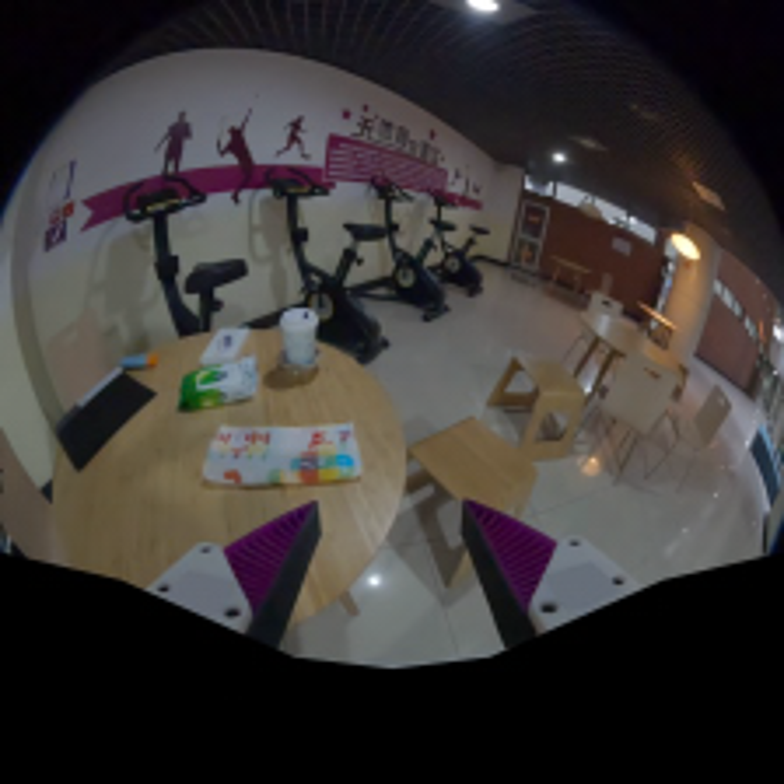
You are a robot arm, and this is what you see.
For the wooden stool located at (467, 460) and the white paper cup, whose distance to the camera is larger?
The wooden stool.
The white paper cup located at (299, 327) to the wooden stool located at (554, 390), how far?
Roughly 55.4 inches.
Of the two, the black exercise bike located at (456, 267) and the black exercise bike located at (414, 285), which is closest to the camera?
The black exercise bike located at (414, 285).
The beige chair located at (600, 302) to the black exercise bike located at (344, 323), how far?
Roughly 99.1 inches.
